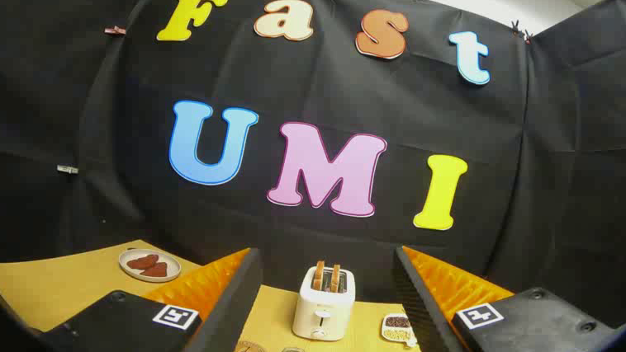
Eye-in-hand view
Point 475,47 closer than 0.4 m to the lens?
nope
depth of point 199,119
Looks like 0.864 m.
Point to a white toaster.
324,305
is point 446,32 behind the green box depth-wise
I don't see a green box.
